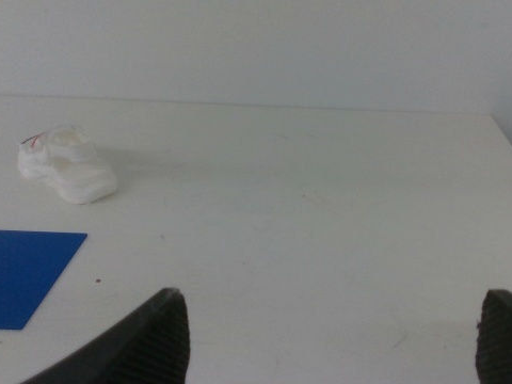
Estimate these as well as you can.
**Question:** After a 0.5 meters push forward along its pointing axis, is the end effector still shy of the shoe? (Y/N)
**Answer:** N

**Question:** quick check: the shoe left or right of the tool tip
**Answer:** Looks like left.

